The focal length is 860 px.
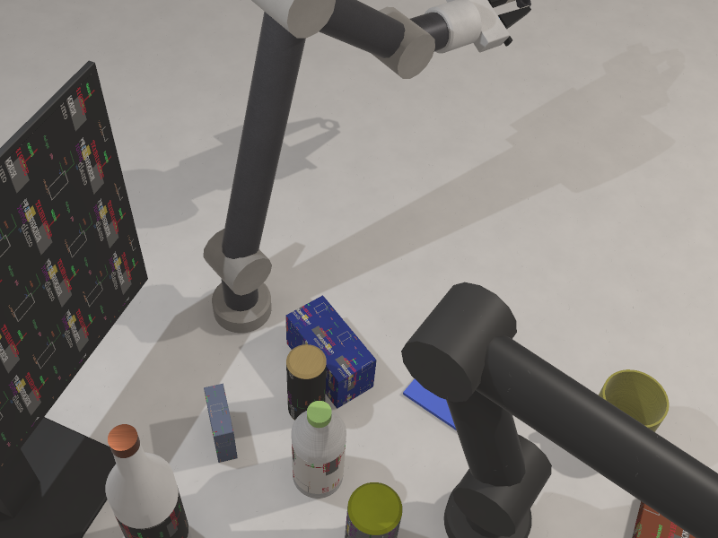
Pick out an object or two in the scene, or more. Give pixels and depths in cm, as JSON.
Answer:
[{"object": "bottle", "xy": [143, 490], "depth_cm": 93.2}, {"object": "can", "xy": [305, 377], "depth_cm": 112.6}, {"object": "box", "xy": [221, 422], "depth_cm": 113.7}]

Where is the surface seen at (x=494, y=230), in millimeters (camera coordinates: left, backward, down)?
(-229, -1468, -65)

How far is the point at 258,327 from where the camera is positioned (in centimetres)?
132.0

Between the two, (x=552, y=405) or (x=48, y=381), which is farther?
(x=48, y=381)

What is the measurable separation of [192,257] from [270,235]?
134 mm

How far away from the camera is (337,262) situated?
1411 mm

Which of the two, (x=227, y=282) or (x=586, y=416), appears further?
(x=227, y=282)

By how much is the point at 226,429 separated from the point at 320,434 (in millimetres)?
150

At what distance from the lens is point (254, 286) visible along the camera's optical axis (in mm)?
1249

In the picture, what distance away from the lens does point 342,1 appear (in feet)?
3.318

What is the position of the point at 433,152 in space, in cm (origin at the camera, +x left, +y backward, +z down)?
(-13.5, -157.5, -21.2)

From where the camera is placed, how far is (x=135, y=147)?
154.8 cm

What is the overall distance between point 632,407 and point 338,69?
866 millimetres

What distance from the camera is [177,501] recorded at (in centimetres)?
99.7

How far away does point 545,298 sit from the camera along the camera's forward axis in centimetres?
138.6

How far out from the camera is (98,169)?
3.254ft

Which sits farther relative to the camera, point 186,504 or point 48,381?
point 186,504

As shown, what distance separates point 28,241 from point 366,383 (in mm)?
528
